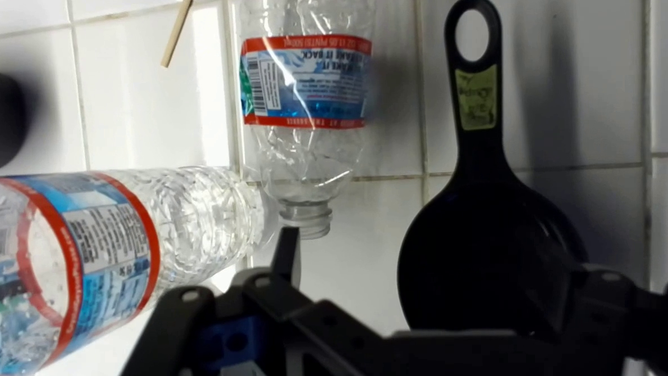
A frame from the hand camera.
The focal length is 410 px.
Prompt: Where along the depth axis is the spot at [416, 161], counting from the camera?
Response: 229 mm.

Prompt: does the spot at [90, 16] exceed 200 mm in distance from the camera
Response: Yes.

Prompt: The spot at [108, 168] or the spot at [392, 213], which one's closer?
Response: The spot at [392, 213].

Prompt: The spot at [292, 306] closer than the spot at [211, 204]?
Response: Yes.

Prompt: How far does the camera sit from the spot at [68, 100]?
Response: 283 mm.

